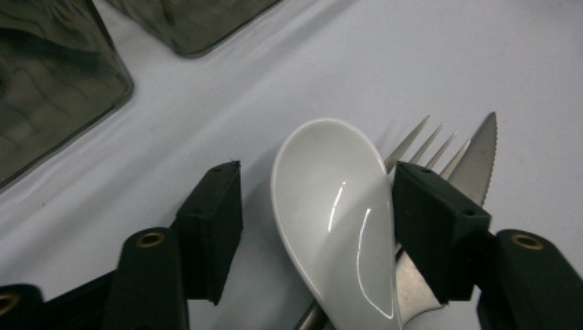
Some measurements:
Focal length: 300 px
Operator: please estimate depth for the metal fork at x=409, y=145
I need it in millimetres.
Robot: 130 millimetres.
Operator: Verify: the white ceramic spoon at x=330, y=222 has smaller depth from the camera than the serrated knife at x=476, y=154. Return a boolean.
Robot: True
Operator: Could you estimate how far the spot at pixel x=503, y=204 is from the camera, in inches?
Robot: 4.7 inches.
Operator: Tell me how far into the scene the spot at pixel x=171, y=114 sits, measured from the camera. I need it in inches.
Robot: 5.0 inches.
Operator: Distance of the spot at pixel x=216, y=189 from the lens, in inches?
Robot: 3.0 inches.
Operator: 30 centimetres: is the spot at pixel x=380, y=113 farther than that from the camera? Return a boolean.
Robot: False
